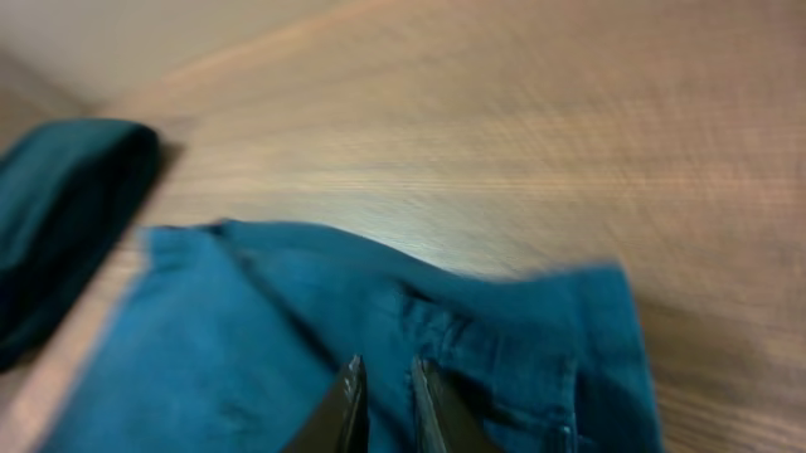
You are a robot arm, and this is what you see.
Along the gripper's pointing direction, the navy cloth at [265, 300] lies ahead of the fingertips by 3.6 inches.
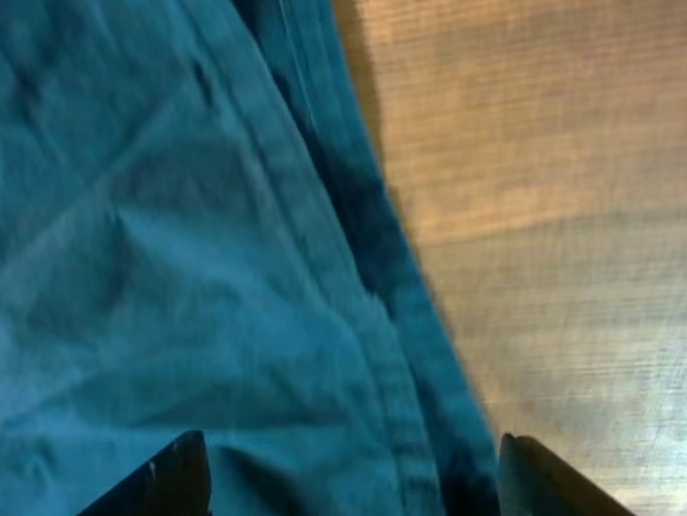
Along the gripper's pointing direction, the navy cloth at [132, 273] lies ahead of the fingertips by 2.5 inches.
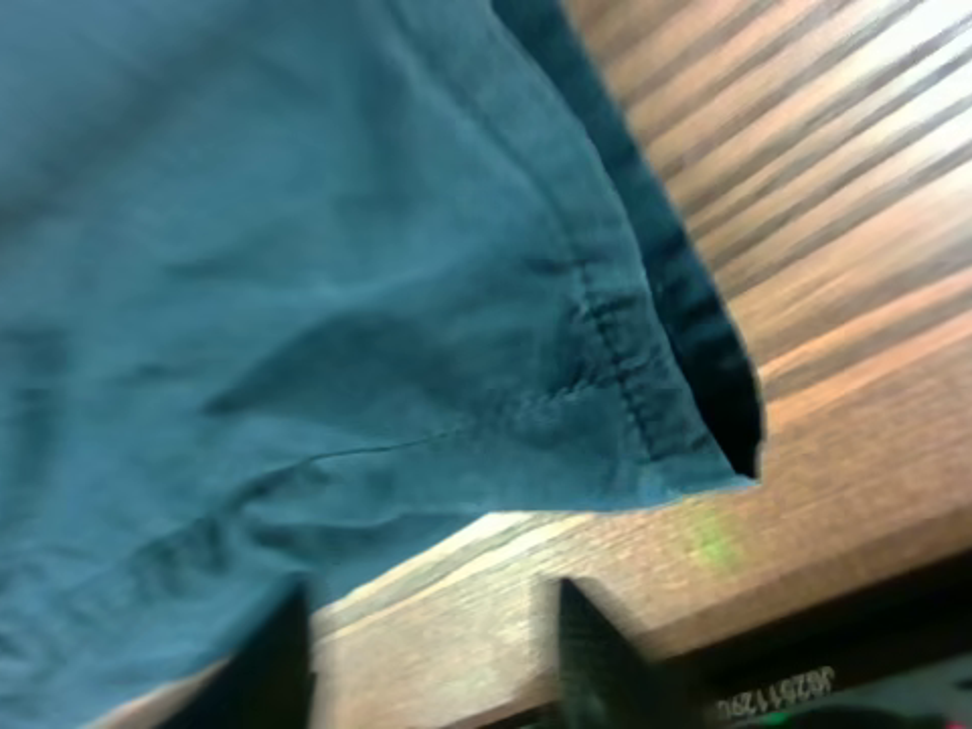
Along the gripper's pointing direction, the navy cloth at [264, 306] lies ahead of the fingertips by 2.2 inches.
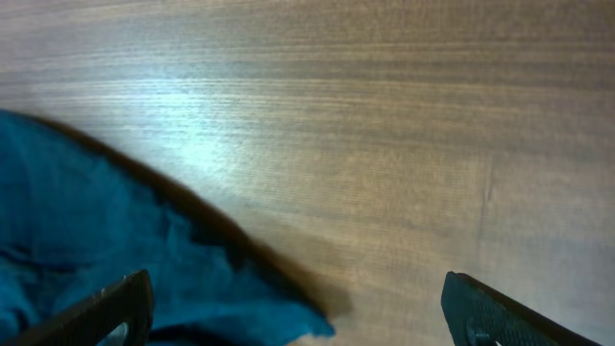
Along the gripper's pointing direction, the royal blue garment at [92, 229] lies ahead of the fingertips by 5.5 inches.
